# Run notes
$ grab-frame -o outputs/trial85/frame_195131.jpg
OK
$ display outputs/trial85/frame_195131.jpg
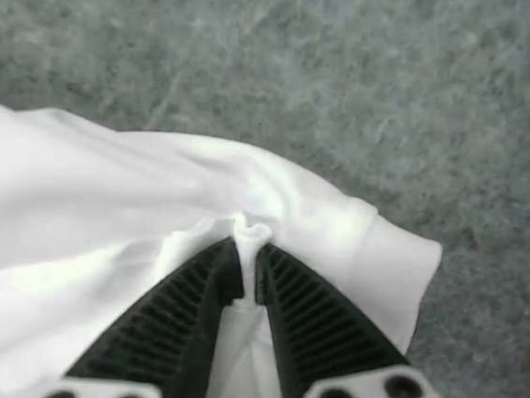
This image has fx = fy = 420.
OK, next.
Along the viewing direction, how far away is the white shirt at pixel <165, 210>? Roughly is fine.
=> 11 cm.
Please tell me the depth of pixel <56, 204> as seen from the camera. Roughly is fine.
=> 11 cm.
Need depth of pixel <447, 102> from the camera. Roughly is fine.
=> 11 cm.
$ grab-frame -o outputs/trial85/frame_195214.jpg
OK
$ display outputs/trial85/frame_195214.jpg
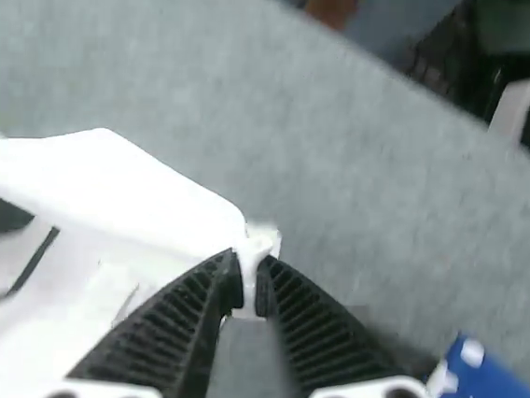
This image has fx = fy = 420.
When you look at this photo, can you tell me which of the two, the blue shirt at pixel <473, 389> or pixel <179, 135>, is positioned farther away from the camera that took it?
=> Pixel <179, 135>.
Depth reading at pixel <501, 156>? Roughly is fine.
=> 32 cm.
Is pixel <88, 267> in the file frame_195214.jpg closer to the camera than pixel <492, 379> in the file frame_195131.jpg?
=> No.
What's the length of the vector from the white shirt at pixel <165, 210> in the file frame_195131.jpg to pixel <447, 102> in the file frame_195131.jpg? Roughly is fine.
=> 8 cm.
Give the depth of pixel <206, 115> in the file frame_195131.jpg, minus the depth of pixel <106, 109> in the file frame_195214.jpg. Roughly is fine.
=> -16 cm.
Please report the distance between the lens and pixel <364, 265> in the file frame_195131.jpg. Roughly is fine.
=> 12 cm.
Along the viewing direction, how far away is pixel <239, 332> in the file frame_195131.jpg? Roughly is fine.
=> 13 cm.
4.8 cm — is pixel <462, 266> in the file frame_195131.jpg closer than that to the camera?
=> No.
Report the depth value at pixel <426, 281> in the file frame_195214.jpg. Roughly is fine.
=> 28 cm.
